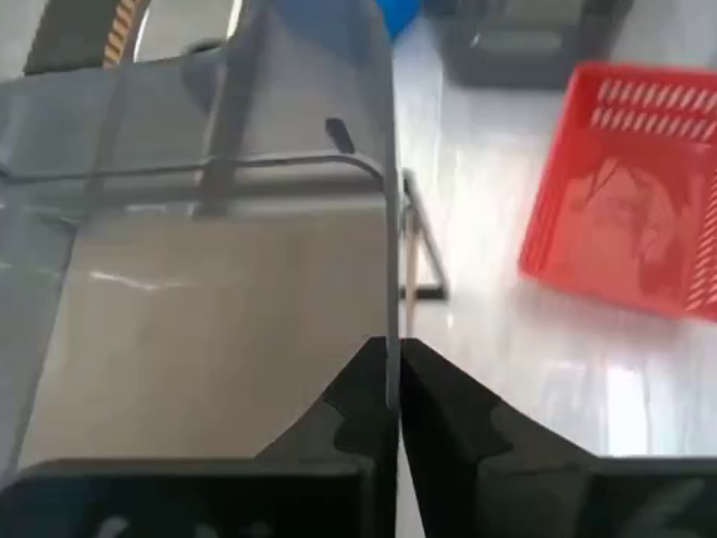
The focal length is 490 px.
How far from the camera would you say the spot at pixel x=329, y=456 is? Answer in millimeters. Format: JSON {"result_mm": 58}
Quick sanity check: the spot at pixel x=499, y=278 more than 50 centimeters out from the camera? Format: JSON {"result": false}
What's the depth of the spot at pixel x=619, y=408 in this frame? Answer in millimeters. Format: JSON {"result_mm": 319}
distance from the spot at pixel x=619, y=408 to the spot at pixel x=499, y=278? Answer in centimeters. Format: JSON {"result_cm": 11.7}
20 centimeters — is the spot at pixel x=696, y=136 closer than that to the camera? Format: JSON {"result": false}
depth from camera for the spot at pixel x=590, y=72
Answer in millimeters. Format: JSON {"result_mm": 346}
